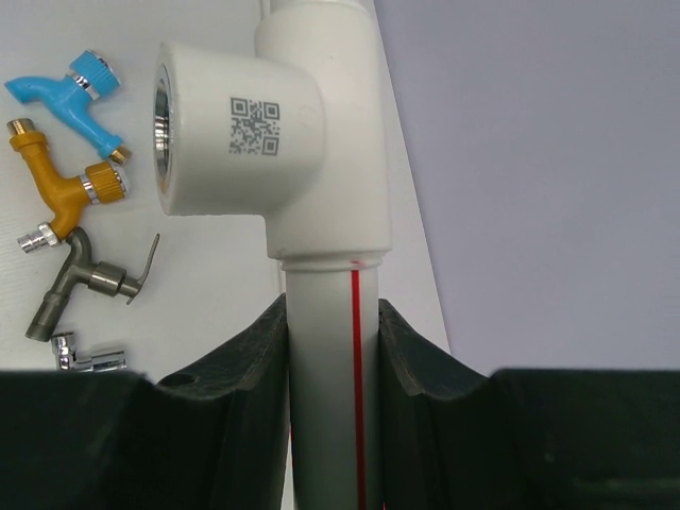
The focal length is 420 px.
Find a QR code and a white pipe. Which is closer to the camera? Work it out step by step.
QR code: pixel (256, 119), depth ~ 8.6 cm
White pipe: pixel (332, 307), depth ~ 10.8 cm
Compare the depths: 8.6 < 10.8
Closer to the camera: QR code
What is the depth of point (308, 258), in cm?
10.6
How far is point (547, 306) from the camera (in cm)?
55.4
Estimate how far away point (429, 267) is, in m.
0.696
